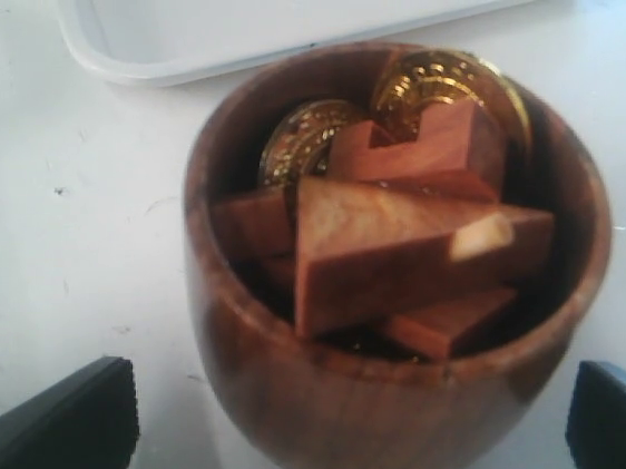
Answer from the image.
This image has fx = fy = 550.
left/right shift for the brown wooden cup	left: 0.2 cm
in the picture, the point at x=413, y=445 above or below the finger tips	below
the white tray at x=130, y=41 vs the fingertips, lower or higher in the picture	higher
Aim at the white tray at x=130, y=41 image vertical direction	up
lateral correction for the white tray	left
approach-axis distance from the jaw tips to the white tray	11.9 cm
